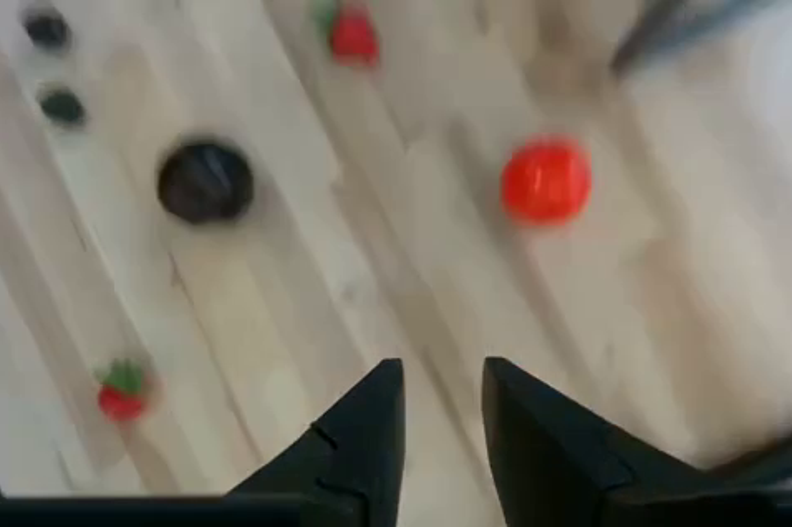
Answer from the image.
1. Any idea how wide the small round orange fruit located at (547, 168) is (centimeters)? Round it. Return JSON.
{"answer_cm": 5}
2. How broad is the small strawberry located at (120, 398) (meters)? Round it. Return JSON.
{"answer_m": 0.03}
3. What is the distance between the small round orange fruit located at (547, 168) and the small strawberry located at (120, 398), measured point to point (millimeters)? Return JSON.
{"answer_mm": 314}
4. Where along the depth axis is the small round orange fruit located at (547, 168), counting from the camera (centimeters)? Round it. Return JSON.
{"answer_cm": 32}
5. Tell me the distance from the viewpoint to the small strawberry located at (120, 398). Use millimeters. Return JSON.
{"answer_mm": 362}
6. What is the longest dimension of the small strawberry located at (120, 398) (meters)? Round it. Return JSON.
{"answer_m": 0.04}
